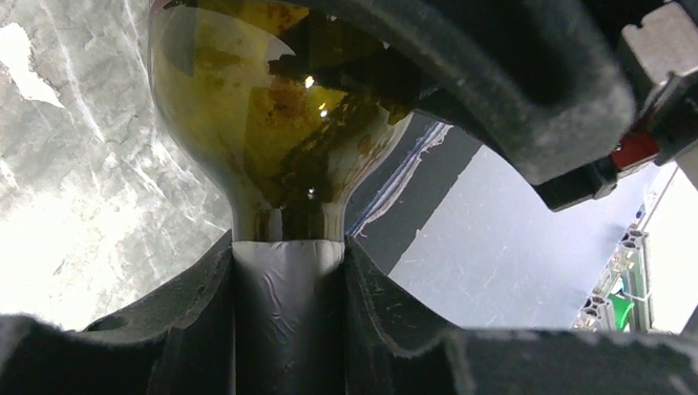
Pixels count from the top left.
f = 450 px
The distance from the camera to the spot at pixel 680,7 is 0.059 m.
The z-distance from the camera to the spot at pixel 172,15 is 0.094 m.
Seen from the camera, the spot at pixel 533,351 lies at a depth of 0.034 m.
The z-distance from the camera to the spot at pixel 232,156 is 0.102 m.
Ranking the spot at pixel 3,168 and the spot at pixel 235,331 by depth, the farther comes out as the spot at pixel 3,168.
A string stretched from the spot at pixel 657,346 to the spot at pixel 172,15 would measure 0.099 m.
